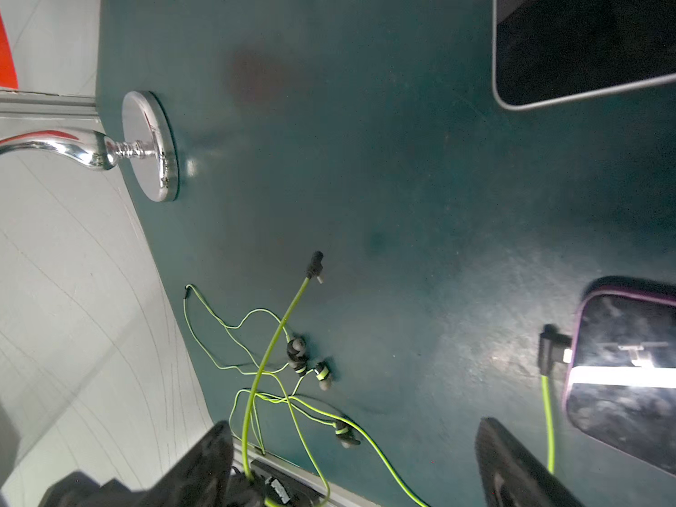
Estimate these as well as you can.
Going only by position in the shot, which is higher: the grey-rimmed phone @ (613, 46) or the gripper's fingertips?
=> the grey-rimmed phone @ (613, 46)
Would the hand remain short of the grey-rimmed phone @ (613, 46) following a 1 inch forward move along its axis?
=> yes
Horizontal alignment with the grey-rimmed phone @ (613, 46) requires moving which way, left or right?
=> right
